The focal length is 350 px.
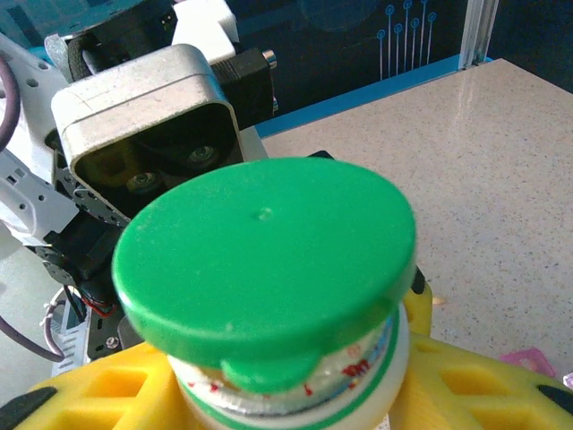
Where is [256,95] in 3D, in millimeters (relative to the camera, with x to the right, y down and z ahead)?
(-10, -37, 106)

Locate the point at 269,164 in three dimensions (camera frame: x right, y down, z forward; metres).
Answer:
(-0.004, -0.011, 0.071)

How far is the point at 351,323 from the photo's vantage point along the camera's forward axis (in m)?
0.045

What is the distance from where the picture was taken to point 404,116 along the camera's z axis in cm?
63.8

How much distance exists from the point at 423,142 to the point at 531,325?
0.326m

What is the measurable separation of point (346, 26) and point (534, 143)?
38.4 centimetres

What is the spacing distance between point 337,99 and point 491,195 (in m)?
0.380

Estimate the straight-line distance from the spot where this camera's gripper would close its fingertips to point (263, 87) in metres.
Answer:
0.075

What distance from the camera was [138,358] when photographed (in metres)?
0.073

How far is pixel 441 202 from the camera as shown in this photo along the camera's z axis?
0.489m

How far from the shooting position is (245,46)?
2.046 ft

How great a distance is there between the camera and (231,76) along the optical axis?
9.9 cm

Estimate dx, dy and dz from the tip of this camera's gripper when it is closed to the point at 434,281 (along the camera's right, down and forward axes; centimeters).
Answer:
(17.2, 4.0, 31.9)

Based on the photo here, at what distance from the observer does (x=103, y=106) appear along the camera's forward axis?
83 mm

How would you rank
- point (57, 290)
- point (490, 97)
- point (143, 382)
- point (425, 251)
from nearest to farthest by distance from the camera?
point (143, 382) → point (425, 251) → point (57, 290) → point (490, 97)

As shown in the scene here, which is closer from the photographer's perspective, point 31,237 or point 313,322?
point 313,322

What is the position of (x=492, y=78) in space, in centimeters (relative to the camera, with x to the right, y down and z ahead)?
(39.4, -26.9, 66.6)

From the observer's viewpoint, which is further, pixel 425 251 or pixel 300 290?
pixel 425 251

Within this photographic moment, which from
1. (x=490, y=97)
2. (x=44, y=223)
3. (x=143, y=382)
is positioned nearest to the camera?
(x=143, y=382)

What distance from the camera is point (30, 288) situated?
53.9cm

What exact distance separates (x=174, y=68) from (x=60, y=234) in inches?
14.01

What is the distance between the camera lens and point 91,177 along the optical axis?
0.084 metres

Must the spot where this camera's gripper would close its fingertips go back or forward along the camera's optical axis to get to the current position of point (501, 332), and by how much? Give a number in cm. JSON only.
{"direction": "forward", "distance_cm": 26.6}

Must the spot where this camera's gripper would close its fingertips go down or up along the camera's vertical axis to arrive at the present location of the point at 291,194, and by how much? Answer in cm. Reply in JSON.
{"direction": "up", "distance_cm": 3.9}

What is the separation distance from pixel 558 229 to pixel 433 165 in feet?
0.602

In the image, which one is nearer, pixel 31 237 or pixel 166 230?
pixel 166 230
